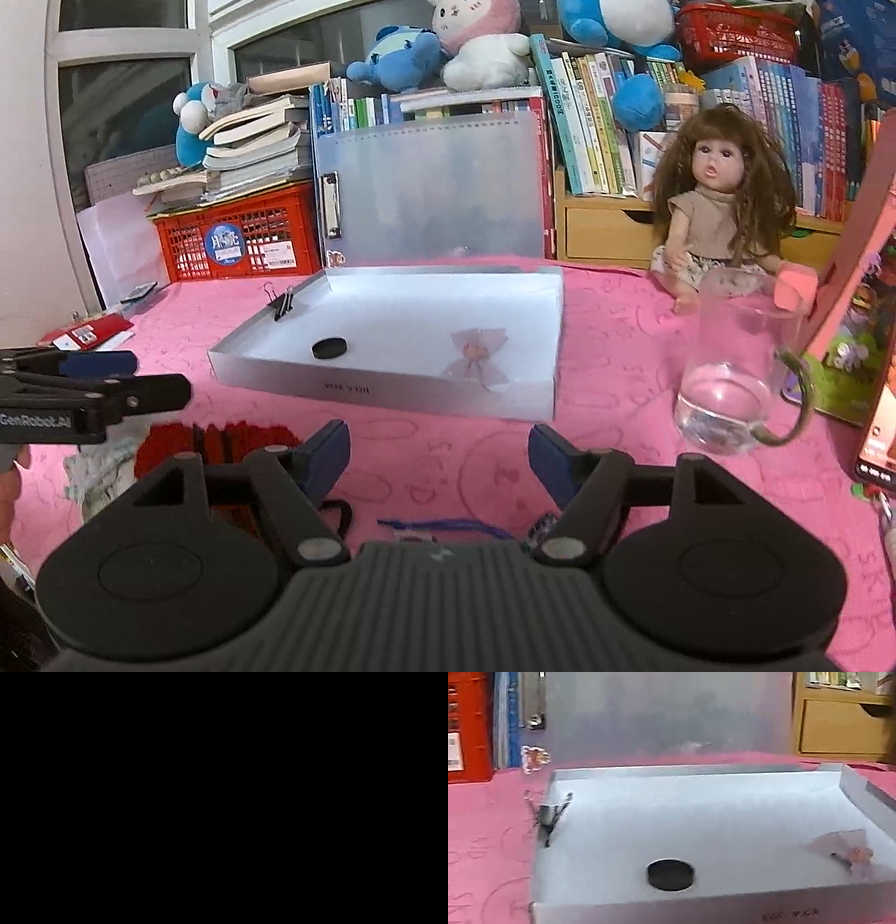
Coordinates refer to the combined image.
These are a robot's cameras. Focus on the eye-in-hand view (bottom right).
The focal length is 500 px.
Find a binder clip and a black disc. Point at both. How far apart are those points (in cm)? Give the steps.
Binder clip: pixel (551, 819), depth ~ 37.2 cm
Black disc: pixel (670, 874), depth ~ 35.8 cm
Offset across the image ~ 10.0 cm
Depth offset = 37.2 - 35.8 = 1.4 cm
Distance = sqrt(offset across the image**2 + depth offset**2) = sqrt(10.0**2 + 1.4**2) = 10.1 cm
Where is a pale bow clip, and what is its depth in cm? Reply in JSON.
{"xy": [855, 859], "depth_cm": 37.1}
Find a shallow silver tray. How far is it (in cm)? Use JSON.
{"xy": [755, 919], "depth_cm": 29.5}
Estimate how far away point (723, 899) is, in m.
0.285
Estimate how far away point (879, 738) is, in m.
0.654
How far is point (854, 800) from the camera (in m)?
0.500
